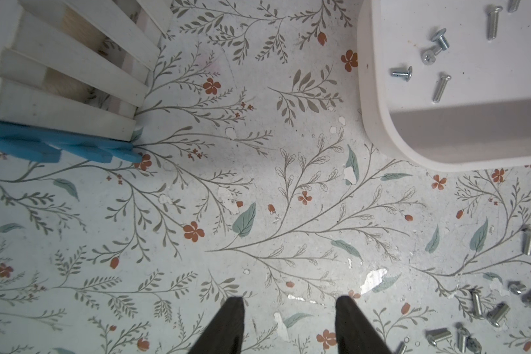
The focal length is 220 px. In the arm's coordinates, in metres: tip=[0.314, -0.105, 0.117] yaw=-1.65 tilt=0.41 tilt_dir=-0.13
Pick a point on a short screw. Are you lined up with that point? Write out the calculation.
Short screw: at (494, 15)
Going straight down, the gripper lands at: (293, 233)
Error right in the image ≈ 0.173 m
Error up in the image ≈ 0.180 m
Image right, in the arm's axes = (cos(yaw), sin(yaw)) = (cos(-1.65), sin(-1.65)) = (-0.079, -0.997)
Image up, in the arm's axes = (-sin(yaw), cos(yaw)) = (0.997, -0.079)
Move = error right * image right + error up * image up = 0.173 * (-0.079, -0.997) + 0.180 * (0.997, -0.079) = (0.166, -0.187) m
Target = tip + move = (0.314, -0.105) + (0.166, -0.187) = (0.480, -0.292) m
Length of the move = sqrt(0.166^2 + (-0.187)^2) = 0.250 m
Lined up (within 0.02 m)? 0.250 >= 0.02, so no
